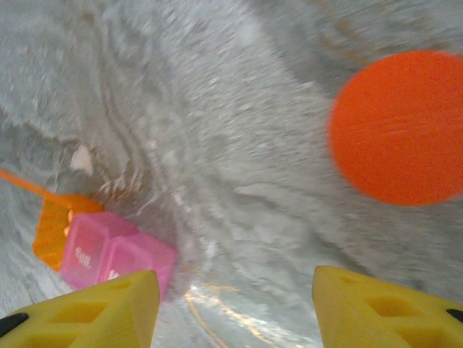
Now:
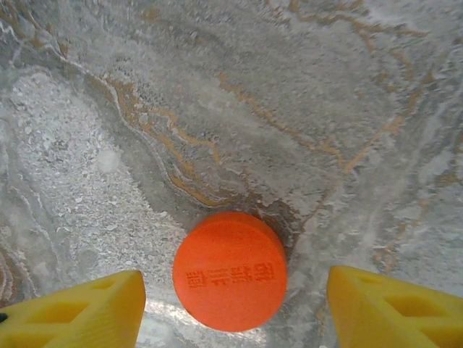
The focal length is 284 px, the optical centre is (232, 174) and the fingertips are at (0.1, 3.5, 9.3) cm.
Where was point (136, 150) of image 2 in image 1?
[280, 16]
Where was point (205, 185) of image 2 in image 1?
[365, 42]
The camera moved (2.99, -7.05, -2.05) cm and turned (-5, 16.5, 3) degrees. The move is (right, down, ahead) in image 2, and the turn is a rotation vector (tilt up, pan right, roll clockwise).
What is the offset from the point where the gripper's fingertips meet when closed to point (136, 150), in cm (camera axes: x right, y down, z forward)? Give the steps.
Match in image 1: (280, 16)
Lens distortion: small
With the camera's turn undone = (280, 16) rotated by (5, -16.5, -3) degrees = (188, -18)
Parallax in y = -18 - 150 = -168 px
Pixels from centre = -18 - 174 = -192 px
Depth = (focal length × move down - pixels from centre × move ahead) / parallax = (284 × (-7.05) - (-192) × (-2.05)) / (-168) = (-2002.2 - 393.6) / (-168) = -2395.8 / (-168) = 14.3 cm
Right of the camera = (x - centre x) × depth / focal length = (136 - 232) × 14.3 / 284 = -4.8 cm
Down from the camera = (y - centre y) × depth / focal length = (150 - 174) × 14.3 / 284 = -1.2 cm
Offset = (right, down, depth) - fingertips = (-4.8, -1.2, 14.3) - (0.1, 3.5, 9.3) = (-4.9, -4.7, 5.0) cm
Is that point where the fingertips would close? no
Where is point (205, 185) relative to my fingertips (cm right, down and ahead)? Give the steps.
Match in image 1: (365, 42)
Lens distortion: small
With the camera's turn undone = (365, 42) rotated by (5, -16.5, -3) degrees = (271, 19)
Parallax in y = 19 - 185 = -166 px
Pixels from centre = 19 - 174 = -155 px
Depth = (focal length × move down - pixels from centre × move ahead) / parallax = (284 × (-7.05) - (-155) × (-2.05)) / (-166) = (-2002.2 - 317.75) / (-166) = -2319.95 / (-166) = 14.0 cm
Right of the camera = (x - centre x) × depth / focal length = (205 - 232) × 14.0 / 284 = -1.3 cm
Down from the camera = (y - centre y) × depth / focal length = (185 - 174) × 14.0 / 284 = 0.5 cm
Offset = (right, down, depth) - fingertips = (-1.3, 0.5, 14.0) - (0.1, 3.5, 9.3) = (-1.4, -3.0, 4.7) cm
Is that point where the fingertips would close? no
